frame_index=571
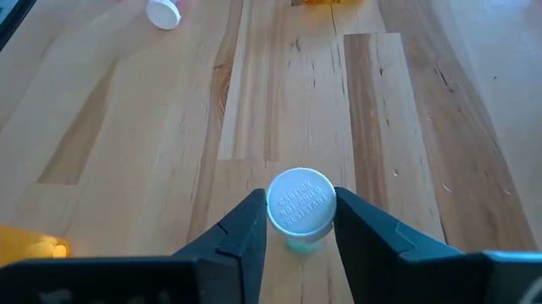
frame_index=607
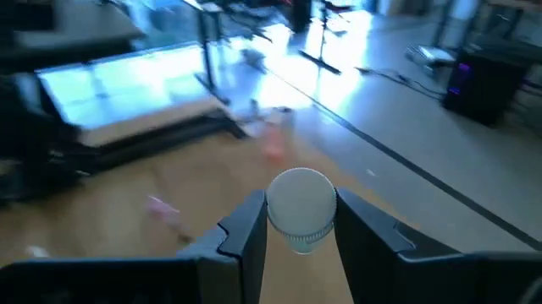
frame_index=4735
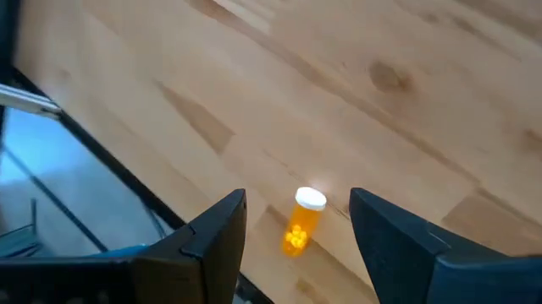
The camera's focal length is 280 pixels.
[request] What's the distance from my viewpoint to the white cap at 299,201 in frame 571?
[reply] 4 inches
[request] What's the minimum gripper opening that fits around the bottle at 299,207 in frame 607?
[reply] 1 inch
